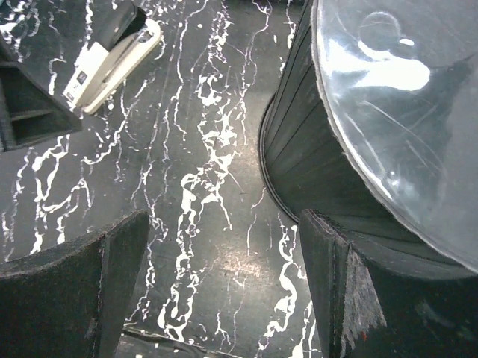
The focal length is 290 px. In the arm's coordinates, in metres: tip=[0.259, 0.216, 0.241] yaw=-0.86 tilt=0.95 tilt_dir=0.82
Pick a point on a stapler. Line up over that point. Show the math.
Stapler: pixel (128, 36)
Going straight down, the gripper lands at: (254, 206)
Offset right in the image ≈ -0.150 m
Offset up in the image ≈ 0.207 m
Image right, in the arm's axes = (cos(yaw), sin(yaw)) = (cos(-0.86), sin(-0.86)) = (0.652, -0.758)
Image up, in the arm's axes = (-sin(yaw), cos(yaw)) = (0.758, 0.652)
Move = offset right × image right + offset up × image up = -0.150 × (0.652, -0.758) + 0.207 × (0.758, 0.652) = (0.059, 0.249) m
New position = tip + move = (0.259, 0.216) + (0.059, 0.249) = (0.318, 0.465) m
Length of the move = √(0.059² + 0.249²) = 0.256 m
Lined up before moving (within 0.02 m)? 0.256 ≥ 0.02, so no
